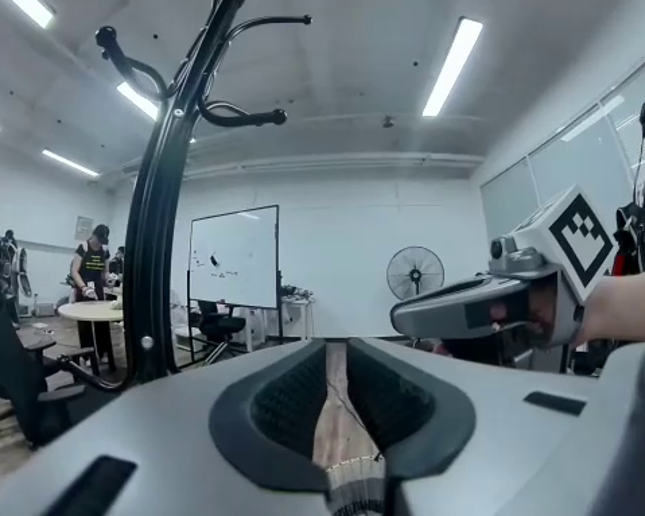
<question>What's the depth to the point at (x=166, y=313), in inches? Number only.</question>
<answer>7.5</answer>
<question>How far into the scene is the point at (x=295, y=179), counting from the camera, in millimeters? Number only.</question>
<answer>3277</answer>
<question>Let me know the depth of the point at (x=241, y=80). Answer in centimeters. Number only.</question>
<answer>210.2</answer>
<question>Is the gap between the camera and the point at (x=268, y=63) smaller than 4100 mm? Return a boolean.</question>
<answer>True</answer>
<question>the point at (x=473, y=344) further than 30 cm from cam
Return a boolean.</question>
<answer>False</answer>
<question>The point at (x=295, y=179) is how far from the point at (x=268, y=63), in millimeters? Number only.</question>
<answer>1798</answer>
